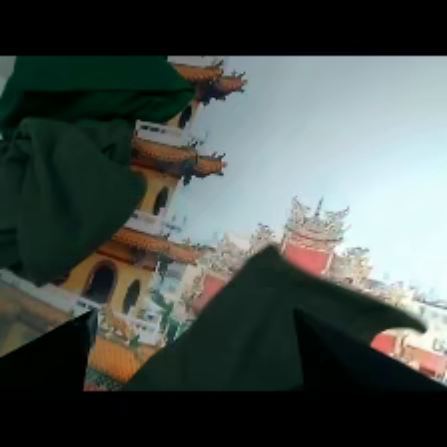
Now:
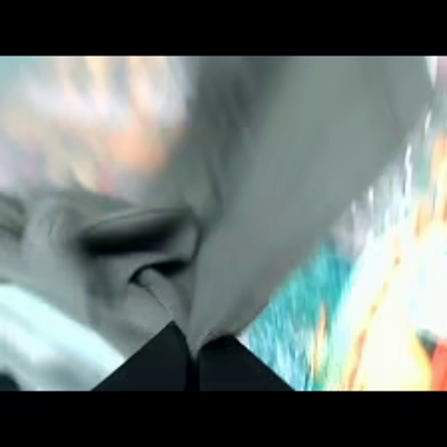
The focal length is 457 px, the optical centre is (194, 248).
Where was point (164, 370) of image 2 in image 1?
on the gripper
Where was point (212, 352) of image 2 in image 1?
on the gripper
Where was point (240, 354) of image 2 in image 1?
on the gripper
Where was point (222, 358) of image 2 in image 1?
on the gripper
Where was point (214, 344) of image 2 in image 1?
on the gripper
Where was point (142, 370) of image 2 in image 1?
on the gripper
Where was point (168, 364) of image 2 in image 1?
on the gripper
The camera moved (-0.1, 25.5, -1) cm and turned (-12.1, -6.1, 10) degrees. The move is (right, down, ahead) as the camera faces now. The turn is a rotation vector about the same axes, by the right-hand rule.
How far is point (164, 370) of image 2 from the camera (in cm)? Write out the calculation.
Same point in image 1: it moves with the camera, so can't triangulate
Depth ≈ 13.5 cm
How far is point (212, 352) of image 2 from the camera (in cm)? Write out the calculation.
Same point in image 1: it moves with the camera, so can't triangulate
Depth ≈ 15.0 cm
